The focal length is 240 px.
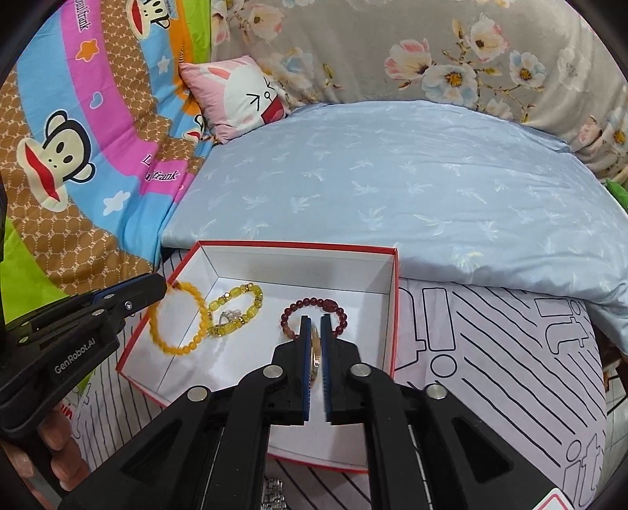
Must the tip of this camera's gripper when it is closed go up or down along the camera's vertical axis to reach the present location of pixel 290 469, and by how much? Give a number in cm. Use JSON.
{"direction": "down", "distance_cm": 12.8}

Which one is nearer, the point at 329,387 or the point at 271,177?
the point at 329,387

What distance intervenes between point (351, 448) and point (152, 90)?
2.742ft

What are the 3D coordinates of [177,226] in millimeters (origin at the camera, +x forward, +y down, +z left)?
(360, -63, 232)

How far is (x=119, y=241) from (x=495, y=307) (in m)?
0.574

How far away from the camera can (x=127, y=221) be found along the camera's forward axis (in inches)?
14.08

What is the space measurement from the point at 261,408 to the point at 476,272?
252 mm

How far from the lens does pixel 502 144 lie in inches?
19.09

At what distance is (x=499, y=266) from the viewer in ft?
0.702

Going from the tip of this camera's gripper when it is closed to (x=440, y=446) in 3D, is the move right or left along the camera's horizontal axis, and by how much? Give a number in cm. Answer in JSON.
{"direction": "right", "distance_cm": 3.2}

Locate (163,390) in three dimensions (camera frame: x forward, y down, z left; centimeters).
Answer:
(20.0, 13.7, 16.4)

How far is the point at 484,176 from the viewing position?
1.166 feet

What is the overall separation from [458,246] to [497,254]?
0.053m

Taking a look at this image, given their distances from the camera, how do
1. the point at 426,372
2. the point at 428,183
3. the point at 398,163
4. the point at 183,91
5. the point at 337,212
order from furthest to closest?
the point at 183,91, the point at 398,163, the point at 428,183, the point at 337,212, the point at 426,372

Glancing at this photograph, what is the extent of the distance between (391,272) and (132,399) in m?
0.328

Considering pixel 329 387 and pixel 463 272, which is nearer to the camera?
pixel 329 387

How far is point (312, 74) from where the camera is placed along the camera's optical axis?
740mm

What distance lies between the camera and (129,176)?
381 mm

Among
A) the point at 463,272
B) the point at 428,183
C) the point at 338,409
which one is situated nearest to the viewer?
the point at 338,409

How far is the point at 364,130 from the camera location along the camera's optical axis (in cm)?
58.0

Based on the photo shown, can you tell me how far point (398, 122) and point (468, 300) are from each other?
610 millimetres

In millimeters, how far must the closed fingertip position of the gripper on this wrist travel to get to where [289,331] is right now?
117

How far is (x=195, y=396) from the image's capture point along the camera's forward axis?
0.062m

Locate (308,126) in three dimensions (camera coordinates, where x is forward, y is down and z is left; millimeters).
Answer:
(666, -425, 21)

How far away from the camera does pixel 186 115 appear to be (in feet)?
1.917

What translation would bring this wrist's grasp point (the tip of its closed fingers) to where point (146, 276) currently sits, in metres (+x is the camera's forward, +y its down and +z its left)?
(0.004, -0.028, 0.113)
